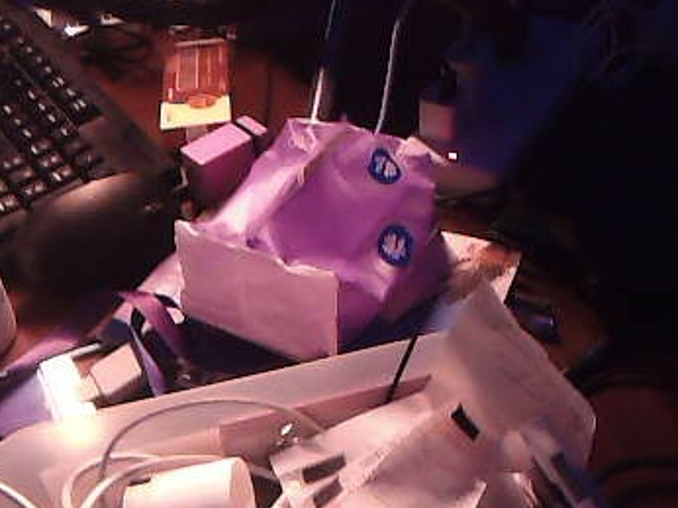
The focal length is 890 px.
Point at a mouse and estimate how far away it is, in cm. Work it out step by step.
Location: (96, 236)
Endpoints: (95, 179), (95, 289)
Size in the image = 289 − 179 = 110 px
True size ≈ 6.5 cm
Distance from the camera = focal length × true size ÷ size in the image = 890 × 6.5 ÷ 110 = 52.6 cm
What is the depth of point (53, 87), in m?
0.644
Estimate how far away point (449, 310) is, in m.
0.506
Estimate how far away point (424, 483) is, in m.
0.347
